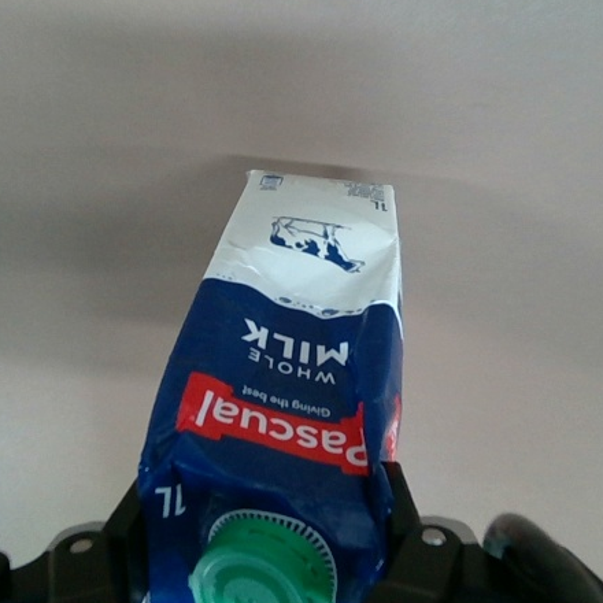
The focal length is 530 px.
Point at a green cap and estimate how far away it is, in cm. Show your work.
Position in the image: (262, 569)
Opposite edges: (198, 564), (330, 564)
Apparent size = 330 − 198 = 132 px
True size ≈ 3.1 cm
Depth = focal length × true size ÷ apparent size = 530 × 3.1 ÷ 132 = 12.4 cm
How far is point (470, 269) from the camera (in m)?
0.35
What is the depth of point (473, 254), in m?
0.35
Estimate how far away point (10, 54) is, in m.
0.30
